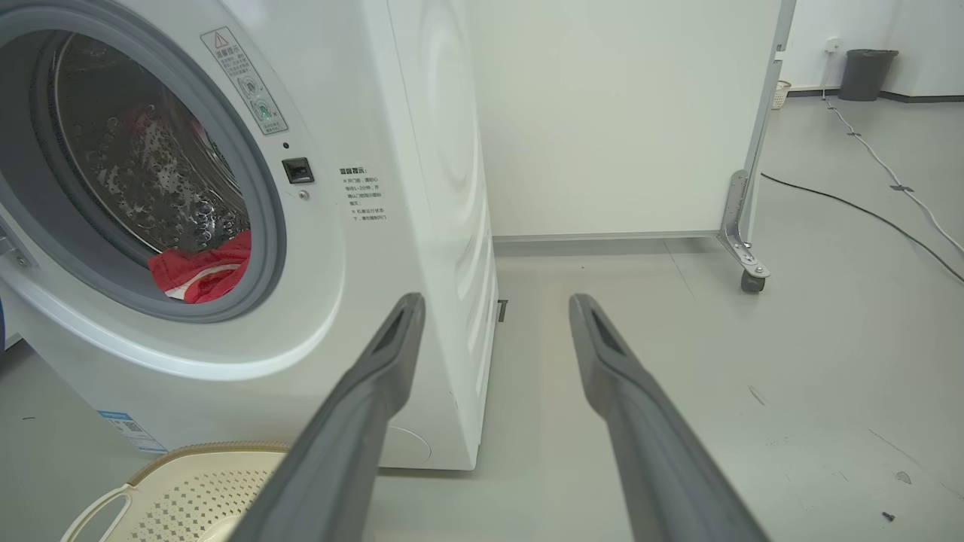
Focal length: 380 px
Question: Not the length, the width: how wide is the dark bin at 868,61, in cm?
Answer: 22.5 cm

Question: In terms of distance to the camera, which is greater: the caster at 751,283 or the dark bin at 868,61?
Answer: the dark bin

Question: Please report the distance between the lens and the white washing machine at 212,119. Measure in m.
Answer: 0.294 m

